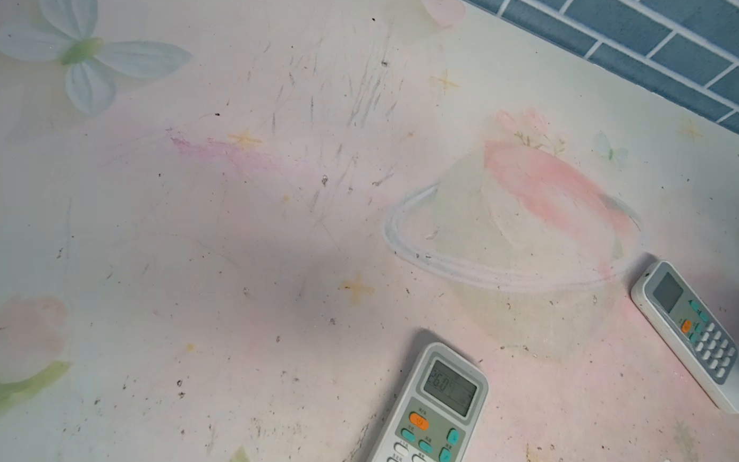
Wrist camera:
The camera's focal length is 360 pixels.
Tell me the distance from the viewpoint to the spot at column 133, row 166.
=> roughly 26.6 cm
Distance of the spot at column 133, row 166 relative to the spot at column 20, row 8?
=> roughly 14.2 cm
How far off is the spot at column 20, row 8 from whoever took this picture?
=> roughly 29.8 cm
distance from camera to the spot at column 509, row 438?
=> roughly 24.1 cm
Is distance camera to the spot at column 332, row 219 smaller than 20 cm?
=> no
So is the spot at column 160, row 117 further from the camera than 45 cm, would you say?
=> no
